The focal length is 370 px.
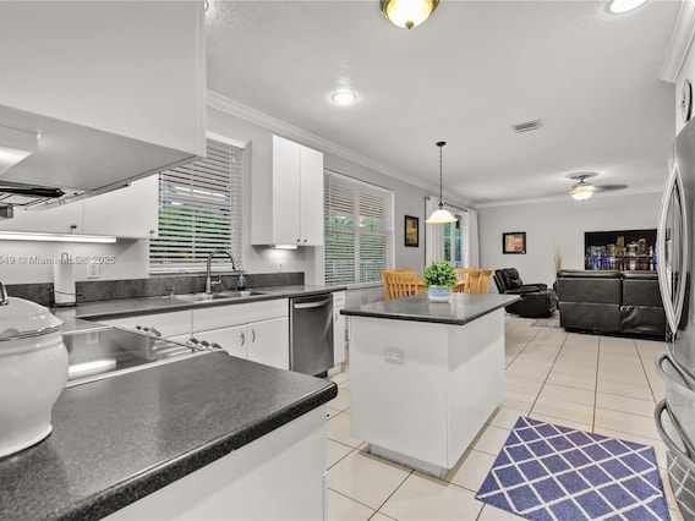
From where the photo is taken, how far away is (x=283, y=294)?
3123 mm

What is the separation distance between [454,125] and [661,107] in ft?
6.32

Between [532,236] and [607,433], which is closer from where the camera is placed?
[607,433]

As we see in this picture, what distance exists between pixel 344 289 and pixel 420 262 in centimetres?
316

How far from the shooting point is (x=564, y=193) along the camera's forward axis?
841cm

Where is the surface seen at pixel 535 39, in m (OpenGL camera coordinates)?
(1.25, 1.48, -2.49)

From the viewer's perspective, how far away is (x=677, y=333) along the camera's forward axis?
1.80m

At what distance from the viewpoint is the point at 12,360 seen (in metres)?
0.55

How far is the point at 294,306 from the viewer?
3.22m

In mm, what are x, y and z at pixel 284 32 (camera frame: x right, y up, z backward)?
(-404, 1462, -2395)

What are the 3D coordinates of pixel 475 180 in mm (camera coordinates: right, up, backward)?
(2362, 1481, -6883)

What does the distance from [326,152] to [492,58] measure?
231 centimetres

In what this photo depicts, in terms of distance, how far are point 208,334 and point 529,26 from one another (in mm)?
2891

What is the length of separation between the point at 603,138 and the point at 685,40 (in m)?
2.35

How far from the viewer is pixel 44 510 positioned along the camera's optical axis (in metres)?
0.46

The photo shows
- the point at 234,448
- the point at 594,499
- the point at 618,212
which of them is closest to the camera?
the point at 234,448

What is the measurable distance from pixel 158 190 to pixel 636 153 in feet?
19.8

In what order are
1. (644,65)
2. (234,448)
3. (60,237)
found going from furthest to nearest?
(644,65), (60,237), (234,448)

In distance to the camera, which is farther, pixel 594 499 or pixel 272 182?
pixel 272 182

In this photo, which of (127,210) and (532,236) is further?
(532,236)

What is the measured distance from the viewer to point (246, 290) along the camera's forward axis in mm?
3489

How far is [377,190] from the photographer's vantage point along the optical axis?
5638 mm

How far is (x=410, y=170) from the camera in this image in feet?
19.7
